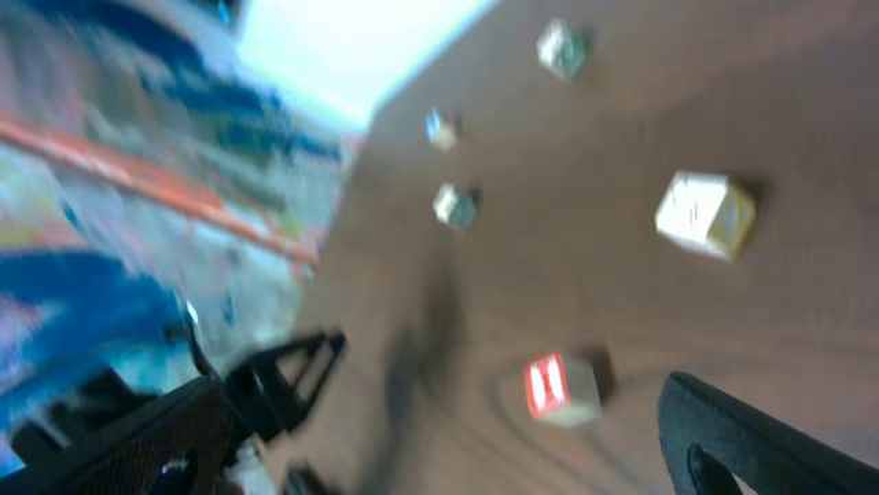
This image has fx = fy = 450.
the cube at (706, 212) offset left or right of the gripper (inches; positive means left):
-5
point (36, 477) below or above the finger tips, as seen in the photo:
below
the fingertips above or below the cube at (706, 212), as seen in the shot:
below
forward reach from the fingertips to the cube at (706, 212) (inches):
5
